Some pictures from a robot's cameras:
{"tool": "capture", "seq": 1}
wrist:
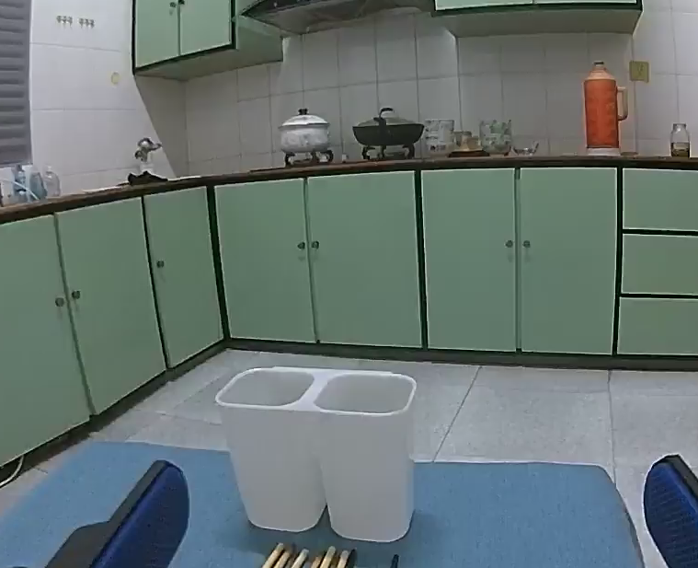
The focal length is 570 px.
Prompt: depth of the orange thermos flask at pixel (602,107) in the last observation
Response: about 5.9 ft

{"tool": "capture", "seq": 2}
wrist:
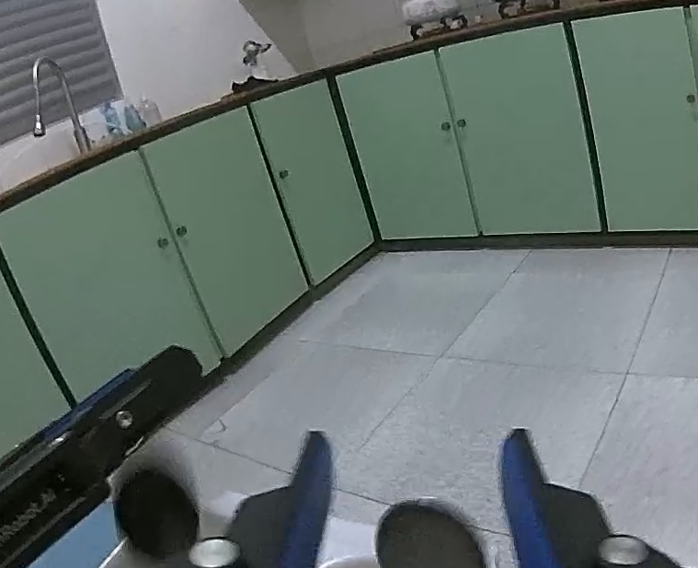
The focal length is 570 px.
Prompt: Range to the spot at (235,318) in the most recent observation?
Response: about 5.8 ft

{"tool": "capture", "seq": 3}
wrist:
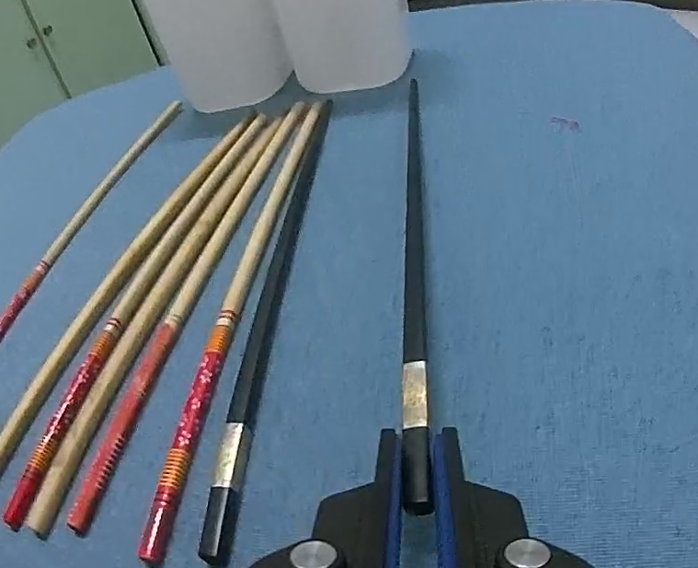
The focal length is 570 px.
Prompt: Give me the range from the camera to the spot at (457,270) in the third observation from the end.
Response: about 6.9 ft

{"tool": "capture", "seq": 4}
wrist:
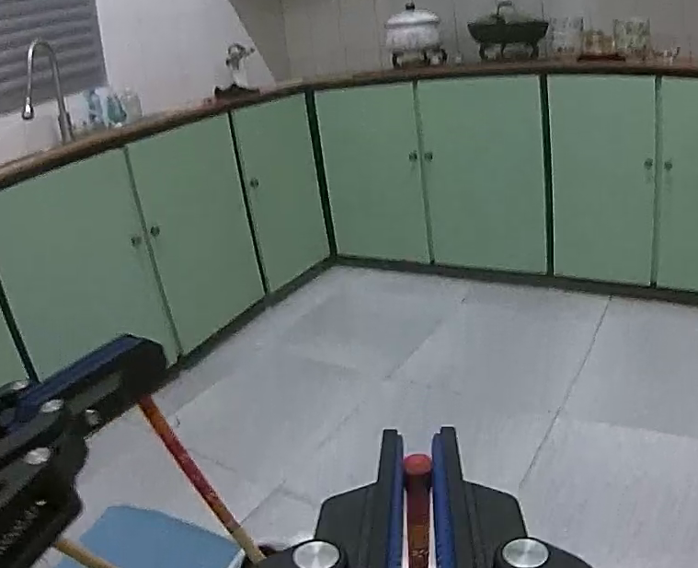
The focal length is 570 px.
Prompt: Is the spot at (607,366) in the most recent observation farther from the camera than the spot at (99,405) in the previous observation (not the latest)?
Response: yes

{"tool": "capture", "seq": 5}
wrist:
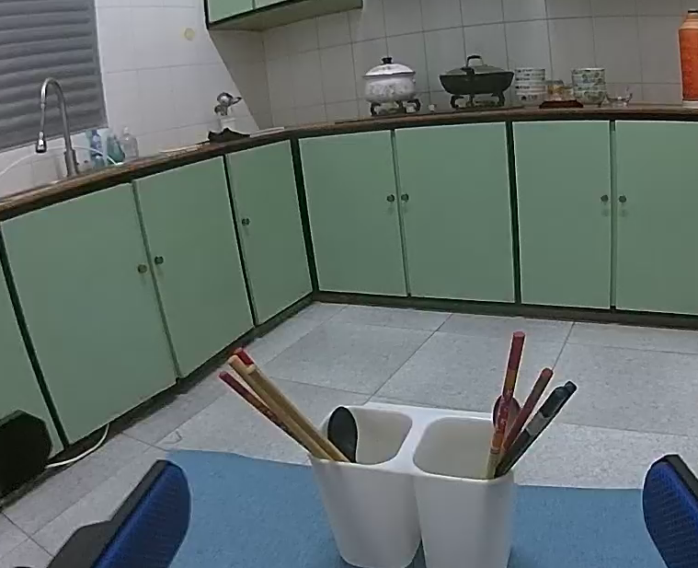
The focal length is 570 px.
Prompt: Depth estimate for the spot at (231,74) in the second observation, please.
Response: about 7.8 ft

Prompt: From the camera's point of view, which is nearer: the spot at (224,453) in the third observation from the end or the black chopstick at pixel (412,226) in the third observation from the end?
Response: the spot at (224,453) in the third observation from the end

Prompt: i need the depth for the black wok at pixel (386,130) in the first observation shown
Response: about 7.5 ft

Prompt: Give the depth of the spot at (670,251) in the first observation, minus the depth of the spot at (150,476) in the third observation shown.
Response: 5.3 ft

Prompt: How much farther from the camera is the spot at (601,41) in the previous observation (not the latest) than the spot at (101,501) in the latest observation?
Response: 0.9 ft

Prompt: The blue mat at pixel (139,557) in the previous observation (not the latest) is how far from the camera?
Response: about 1.4 ft

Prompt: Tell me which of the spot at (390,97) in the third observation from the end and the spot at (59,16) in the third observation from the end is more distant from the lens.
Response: the spot at (59,16) in the third observation from the end

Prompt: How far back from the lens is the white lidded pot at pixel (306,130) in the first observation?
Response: about 8.0 ft

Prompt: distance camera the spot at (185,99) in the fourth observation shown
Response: about 7.6 ft

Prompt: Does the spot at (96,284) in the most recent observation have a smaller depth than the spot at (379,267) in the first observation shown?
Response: yes

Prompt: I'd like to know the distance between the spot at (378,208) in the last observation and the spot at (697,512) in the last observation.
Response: about 7.4 ft

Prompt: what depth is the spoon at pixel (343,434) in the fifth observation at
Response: about 1.4 ft

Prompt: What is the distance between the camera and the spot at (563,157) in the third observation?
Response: about 0.7 ft

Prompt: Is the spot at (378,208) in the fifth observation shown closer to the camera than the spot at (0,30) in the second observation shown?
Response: no

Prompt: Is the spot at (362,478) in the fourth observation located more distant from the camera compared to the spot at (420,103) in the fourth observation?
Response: no

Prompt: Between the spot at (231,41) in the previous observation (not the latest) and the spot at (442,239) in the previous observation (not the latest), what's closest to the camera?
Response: the spot at (442,239) in the previous observation (not the latest)

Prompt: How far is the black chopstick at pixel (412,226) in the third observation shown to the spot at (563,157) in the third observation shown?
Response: about 0.2 ft

